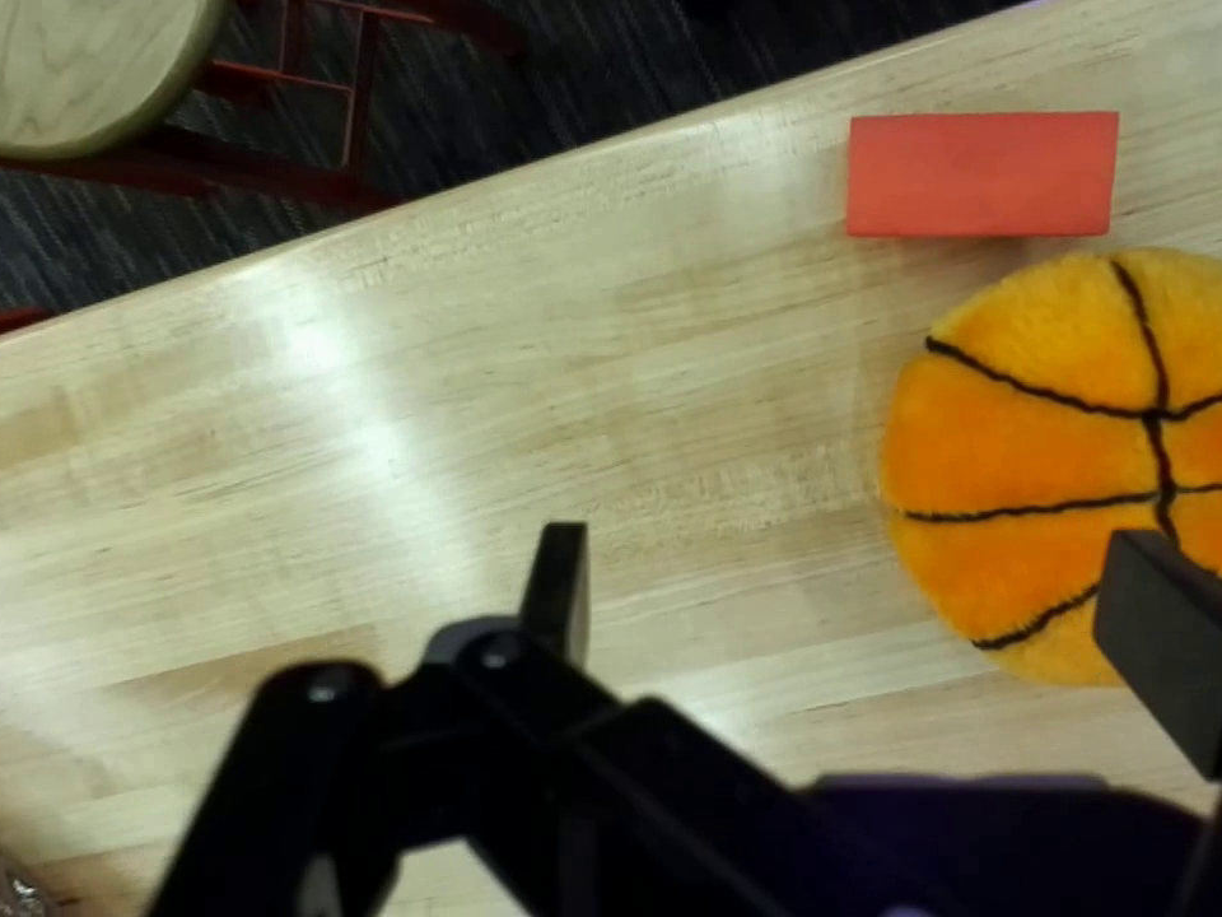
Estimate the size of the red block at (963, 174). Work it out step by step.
Real size ≈ 8.0 cm
Edge pixels: (848, 174), (1114, 174)
Size in the image = 1114 − 848 = 266 px
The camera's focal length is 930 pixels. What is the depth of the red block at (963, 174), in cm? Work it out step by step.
Distance = focal length × real size / size in the image = 930 × 8.0 / 266 = 28.0 cm
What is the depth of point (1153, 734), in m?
0.371
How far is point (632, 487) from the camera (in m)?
0.372
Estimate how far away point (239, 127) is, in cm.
129.2
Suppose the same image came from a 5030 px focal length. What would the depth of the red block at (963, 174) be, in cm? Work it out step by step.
Distance = focal length × real size / size in the image = 5030 × 8.0 / 266 = 151.3 cm
